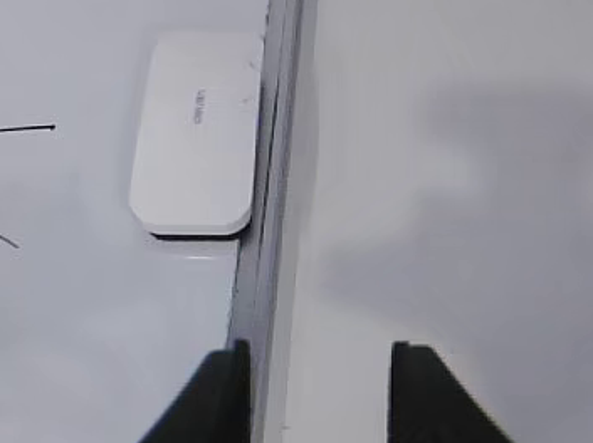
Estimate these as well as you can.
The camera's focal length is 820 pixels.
depth of the thin black curve (inches): 18
the white eraser camera distance (inches): 16
